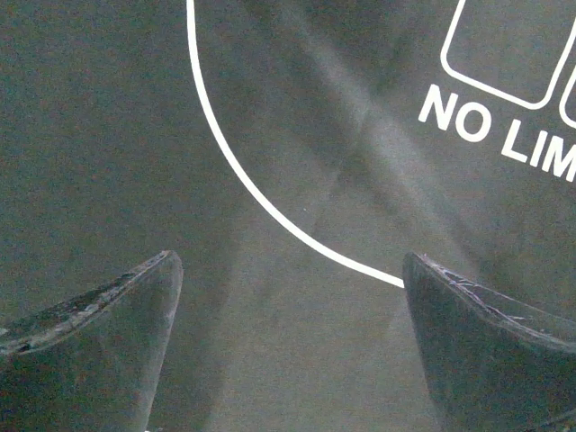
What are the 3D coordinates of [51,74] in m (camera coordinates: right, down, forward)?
(-0.127, -0.076, 0.209)

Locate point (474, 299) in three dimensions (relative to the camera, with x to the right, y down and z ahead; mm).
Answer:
(47, 21, 95)

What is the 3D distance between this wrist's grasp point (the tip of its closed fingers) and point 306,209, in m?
0.074

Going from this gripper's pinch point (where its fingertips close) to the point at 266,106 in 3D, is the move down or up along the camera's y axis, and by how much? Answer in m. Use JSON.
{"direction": "up", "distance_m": 0.079}

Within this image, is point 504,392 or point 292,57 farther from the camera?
point 292,57

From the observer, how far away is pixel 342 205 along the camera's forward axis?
0.721 feet

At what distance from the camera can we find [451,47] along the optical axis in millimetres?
220

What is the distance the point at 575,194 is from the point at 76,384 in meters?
0.266

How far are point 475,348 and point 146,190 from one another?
18.0cm

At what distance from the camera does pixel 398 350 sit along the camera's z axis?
22.4cm

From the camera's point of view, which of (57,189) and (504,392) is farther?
(57,189)

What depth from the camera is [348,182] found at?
8.64 inches

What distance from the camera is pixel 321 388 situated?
0.222 meters

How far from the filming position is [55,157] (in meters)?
0.211

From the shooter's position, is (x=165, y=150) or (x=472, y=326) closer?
(x=472, y=326)

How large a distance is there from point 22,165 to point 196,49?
0.113 m

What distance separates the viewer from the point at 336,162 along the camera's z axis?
0.219 meters

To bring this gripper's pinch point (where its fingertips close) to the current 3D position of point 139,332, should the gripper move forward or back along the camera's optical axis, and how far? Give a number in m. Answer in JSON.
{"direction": "back", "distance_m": 0.038}

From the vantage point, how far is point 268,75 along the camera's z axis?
0.215 metres

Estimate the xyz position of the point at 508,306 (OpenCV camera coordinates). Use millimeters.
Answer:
(53, 22, 91)

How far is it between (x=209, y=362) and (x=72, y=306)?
0.138 m

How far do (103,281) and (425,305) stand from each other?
17.2cm

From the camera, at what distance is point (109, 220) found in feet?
0.700

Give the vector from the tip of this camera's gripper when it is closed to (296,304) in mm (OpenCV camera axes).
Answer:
(5, 32, 71)

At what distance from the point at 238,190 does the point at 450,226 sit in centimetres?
12.4
